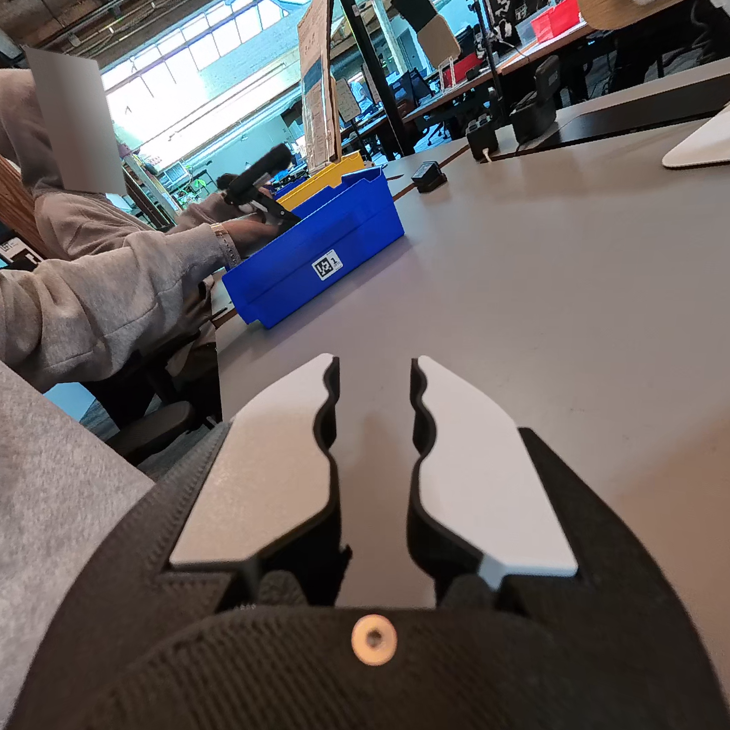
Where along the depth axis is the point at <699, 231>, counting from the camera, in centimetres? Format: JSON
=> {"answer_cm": 25.6}
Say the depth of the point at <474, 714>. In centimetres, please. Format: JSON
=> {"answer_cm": 4.2}
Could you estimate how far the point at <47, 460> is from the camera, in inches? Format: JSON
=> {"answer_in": 11.7}
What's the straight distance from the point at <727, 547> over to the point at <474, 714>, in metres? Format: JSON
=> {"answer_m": 0.142}
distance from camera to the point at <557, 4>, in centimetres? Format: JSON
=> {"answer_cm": 171.4}
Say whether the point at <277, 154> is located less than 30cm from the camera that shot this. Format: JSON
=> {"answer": false}
